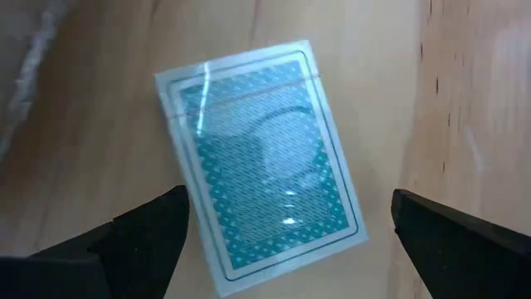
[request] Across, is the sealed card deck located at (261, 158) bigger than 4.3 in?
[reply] Nope
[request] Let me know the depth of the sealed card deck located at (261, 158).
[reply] Approximately 10.3 cm
